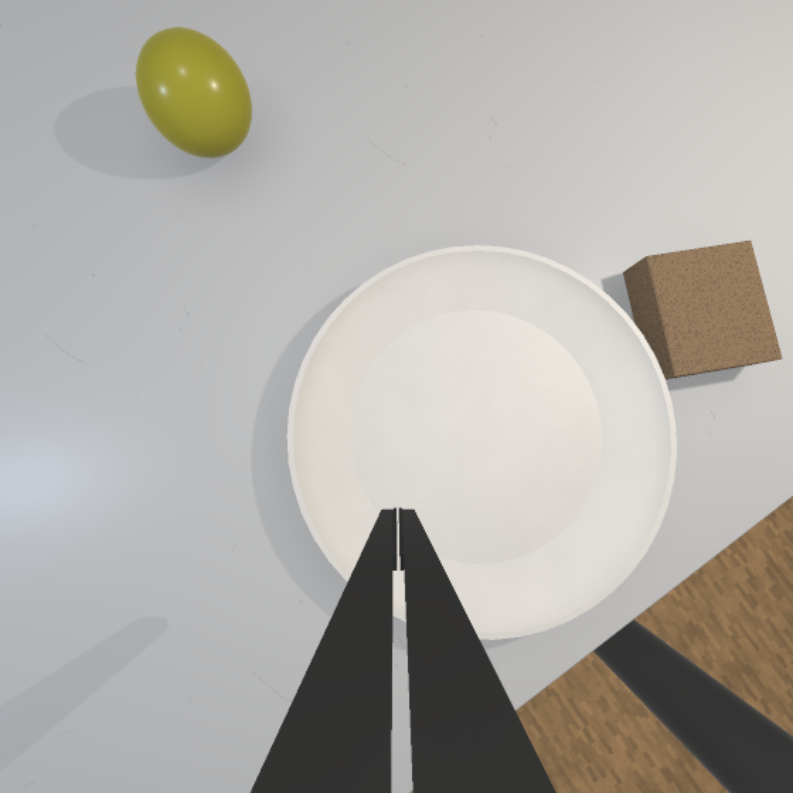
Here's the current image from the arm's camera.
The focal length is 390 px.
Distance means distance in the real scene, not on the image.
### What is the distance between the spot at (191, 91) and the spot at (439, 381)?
approximately 22.5 cm

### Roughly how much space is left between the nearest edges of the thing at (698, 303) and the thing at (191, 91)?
approximately 27.6 cm

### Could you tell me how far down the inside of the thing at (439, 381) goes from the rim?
approximately 1.8 cm

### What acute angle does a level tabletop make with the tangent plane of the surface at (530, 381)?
approximately 0 degrees

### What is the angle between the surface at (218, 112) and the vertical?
approximately 25 degrees

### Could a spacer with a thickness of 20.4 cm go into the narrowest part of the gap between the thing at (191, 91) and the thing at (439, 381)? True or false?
false

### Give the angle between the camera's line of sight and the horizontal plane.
approximately 84 degrees

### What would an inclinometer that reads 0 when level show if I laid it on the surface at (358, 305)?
approximately 35 degrees

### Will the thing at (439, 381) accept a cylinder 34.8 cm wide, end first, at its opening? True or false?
false

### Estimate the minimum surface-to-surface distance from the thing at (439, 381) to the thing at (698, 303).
approximately 0.5 cm

